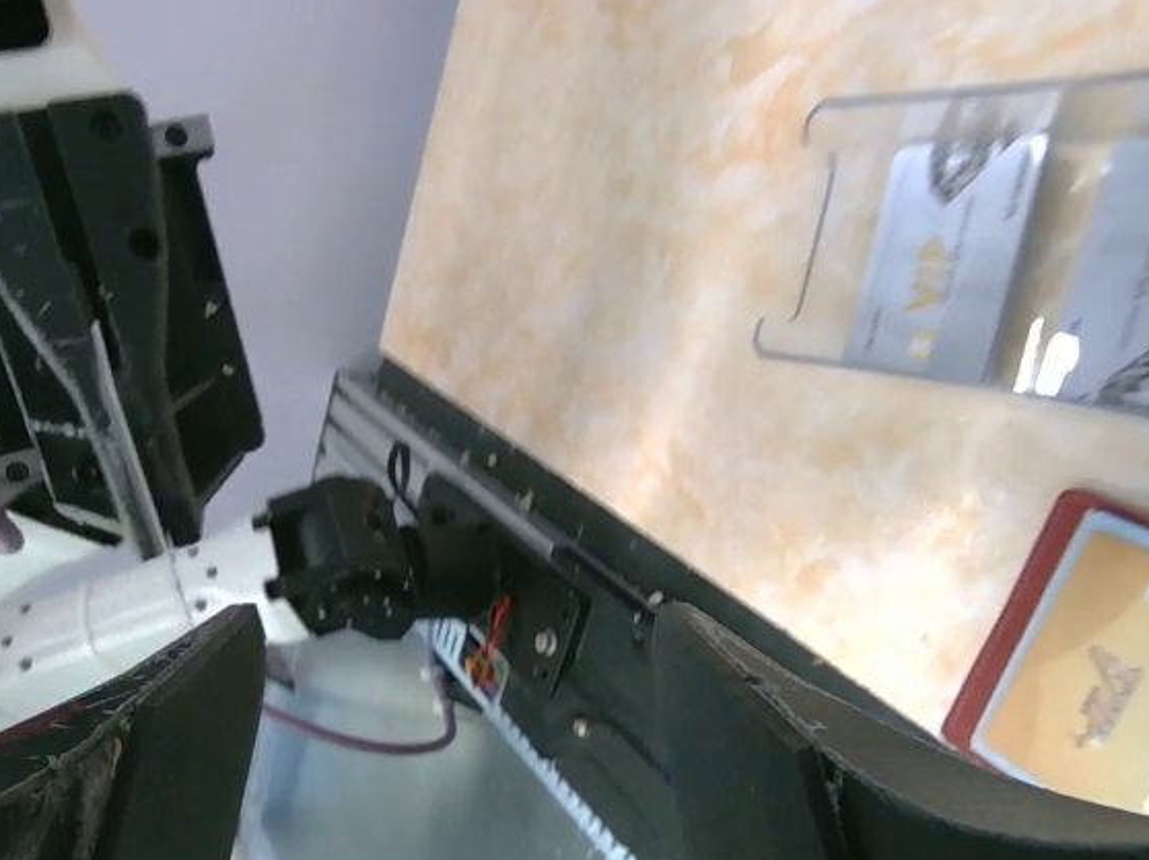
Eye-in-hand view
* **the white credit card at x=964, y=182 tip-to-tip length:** 3.5 inches
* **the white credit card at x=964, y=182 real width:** 2.2 inches
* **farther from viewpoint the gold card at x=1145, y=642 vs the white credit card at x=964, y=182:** the white credit card
